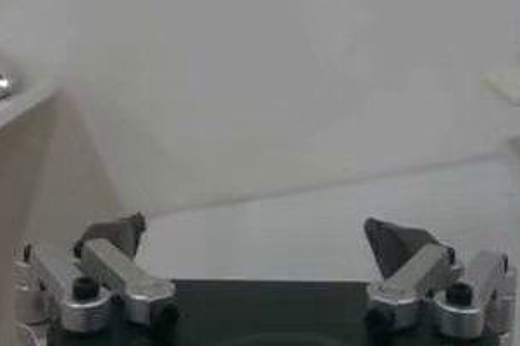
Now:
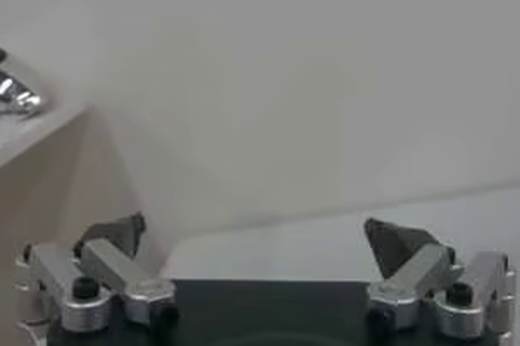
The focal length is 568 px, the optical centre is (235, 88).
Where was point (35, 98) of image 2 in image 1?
[3, 82]
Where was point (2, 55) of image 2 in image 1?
out of view
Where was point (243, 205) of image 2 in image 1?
[213, 184]
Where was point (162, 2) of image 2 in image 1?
out of view
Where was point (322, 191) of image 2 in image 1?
[290, 169]
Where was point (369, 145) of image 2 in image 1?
[334, 123]
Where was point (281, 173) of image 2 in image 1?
[249, 151]
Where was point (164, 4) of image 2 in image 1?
out of view
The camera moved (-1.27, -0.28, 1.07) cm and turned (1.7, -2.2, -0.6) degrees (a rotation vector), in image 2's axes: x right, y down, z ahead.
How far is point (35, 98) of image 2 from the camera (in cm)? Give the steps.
Match in image 1: (3, 82)
Lens distortion: small
Corrected for the turn = (3, 82) rotated by (-1.7, 2.2, 0.6) degrees = (28, 97)
Disparity in x = 28 - 35 = -7 px, too small to triangulate
Estimated depth ≈ 64.6 cm
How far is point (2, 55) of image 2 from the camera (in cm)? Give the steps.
Match in image 1: out of view, so can't triangulate
Estimated depth ≈ 65.8 cm
